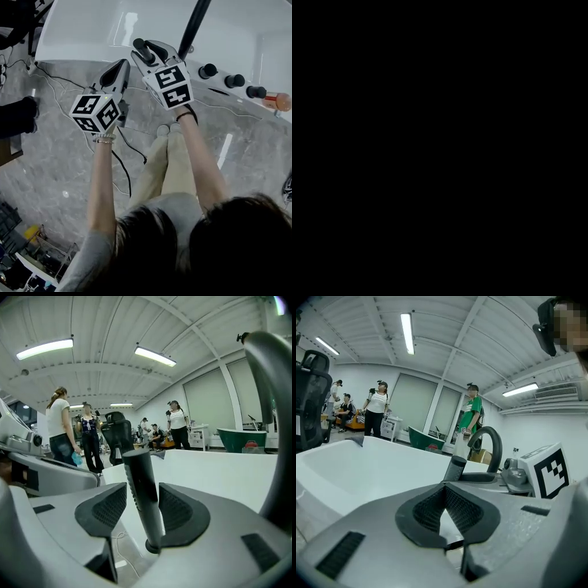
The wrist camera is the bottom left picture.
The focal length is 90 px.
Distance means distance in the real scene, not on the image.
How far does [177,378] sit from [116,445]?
3516mm

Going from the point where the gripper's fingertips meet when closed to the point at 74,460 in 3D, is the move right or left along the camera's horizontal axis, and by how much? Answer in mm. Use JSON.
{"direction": "left", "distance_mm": 873}

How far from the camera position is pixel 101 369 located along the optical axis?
175.9cm

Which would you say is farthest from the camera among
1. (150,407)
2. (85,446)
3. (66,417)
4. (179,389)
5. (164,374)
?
(150,407)

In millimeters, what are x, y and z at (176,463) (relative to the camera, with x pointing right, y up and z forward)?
(304, -212, 825)

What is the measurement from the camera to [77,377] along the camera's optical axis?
6.386 ft

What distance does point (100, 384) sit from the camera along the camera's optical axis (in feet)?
9.048

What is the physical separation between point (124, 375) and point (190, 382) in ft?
8.239

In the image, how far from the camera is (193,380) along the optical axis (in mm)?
2673

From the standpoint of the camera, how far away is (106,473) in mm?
567

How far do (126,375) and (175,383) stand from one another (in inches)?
84.03

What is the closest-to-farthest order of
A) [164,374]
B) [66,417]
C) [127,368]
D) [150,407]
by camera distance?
[66,417] → [127,368] → [164,374] → [150,407]

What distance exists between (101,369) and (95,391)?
1.715 metres

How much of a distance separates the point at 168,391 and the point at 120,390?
7.592 ft

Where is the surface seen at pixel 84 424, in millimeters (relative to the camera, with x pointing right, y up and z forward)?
(-1285, 364, 1534)

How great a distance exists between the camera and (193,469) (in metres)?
0.700

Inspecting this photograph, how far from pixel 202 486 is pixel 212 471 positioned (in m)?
0.140

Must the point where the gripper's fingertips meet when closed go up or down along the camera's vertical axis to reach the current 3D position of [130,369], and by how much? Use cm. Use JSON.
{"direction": "up", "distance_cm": 228.4}

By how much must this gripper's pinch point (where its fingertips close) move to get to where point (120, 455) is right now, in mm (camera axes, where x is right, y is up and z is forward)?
(-365, -145, 1113)

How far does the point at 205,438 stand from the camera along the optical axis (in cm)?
240.6

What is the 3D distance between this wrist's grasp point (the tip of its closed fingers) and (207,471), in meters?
0.733

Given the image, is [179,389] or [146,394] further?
[146,394]

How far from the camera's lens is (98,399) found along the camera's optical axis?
3627 mm

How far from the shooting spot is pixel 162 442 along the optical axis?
3629 millimetres

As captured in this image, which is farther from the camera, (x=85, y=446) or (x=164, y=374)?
(x=164, y=374)

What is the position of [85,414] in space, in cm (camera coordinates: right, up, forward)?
(-128.1, 58.3, 156.2)

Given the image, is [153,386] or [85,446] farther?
[153,386]
